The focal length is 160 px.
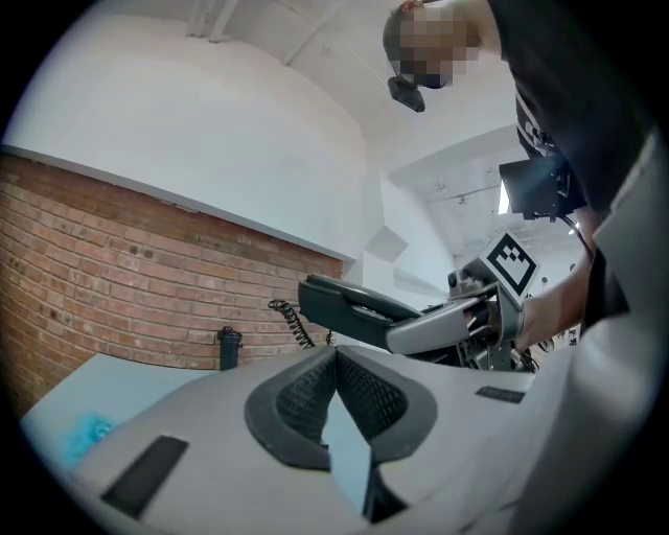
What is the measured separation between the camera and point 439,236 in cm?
327.4

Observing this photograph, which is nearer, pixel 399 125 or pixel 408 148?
pixel 408 148

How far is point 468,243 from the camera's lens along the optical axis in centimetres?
398.3

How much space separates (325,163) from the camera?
3.174 ft

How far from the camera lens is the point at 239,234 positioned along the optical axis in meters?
0.69

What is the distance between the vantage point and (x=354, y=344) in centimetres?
90.1

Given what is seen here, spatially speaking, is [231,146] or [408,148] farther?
[408,148]

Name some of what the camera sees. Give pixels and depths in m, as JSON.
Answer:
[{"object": "telephone", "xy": [345, 302], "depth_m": 0.159}]

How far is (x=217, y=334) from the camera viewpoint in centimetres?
51.7

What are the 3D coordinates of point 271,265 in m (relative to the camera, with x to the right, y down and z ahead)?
(-0.323, 0.006, 0.786)

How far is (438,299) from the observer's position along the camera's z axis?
9.823 ft

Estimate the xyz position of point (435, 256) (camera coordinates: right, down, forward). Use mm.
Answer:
(1921, -155, 2678)

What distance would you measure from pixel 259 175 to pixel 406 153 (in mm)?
1149

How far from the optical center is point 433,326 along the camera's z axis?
12.0 cm

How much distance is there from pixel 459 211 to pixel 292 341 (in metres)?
3.81

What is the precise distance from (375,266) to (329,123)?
1.28 m

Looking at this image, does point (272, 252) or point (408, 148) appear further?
point (408, 148)

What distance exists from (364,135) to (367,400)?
2173 mm
